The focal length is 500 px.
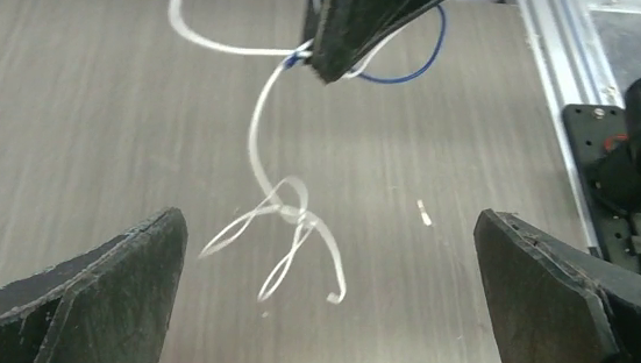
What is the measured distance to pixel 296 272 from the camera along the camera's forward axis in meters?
0.425

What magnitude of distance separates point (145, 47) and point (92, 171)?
0.150 metres

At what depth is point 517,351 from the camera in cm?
11.7

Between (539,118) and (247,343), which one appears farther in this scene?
(539,118)

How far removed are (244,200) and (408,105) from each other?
19.5 cm

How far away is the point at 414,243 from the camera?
1.455ft

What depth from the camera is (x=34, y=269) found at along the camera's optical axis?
1.349 ft

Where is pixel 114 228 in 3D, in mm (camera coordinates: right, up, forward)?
(-172, -39, 432)

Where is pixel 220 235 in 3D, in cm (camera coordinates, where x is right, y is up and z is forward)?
(-8.4, -4.6, 43.5)

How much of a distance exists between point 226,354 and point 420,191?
219 mm

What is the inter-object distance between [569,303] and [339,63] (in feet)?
0.408

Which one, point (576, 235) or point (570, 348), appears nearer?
point (570, 348)

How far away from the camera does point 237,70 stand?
0.520m

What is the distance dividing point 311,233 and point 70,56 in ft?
1.004

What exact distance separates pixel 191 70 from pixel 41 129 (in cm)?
14.8

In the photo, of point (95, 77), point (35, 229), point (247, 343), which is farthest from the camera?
point (95, 77)

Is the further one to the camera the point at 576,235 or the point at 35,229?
the point at 576,235

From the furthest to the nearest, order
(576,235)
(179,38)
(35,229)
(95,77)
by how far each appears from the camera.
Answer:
(179,38), (95,77), (576,235), (35,229)

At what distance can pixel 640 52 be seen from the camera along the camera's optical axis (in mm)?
572

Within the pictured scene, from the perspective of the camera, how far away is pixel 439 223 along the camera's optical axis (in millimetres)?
455

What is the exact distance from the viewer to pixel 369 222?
45.0cm

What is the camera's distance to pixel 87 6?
21.48 inches

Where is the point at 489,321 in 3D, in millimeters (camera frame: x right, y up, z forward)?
(141, -116, 416)
